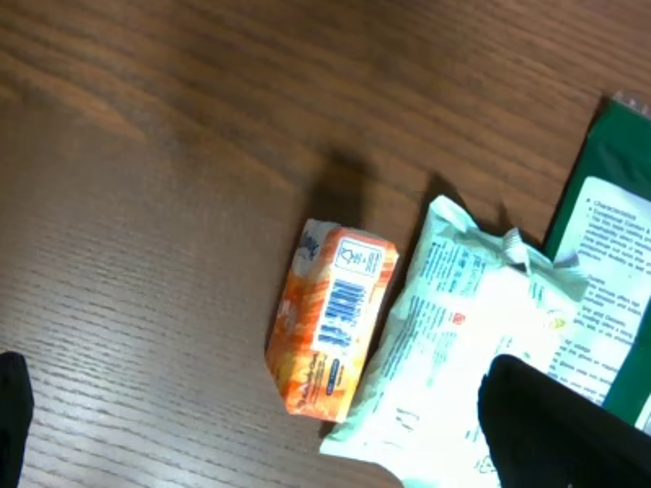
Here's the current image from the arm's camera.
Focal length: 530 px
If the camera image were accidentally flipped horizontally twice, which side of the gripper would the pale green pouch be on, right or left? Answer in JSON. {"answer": "right"}
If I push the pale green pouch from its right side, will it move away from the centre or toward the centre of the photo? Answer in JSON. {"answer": "toward the centre"}
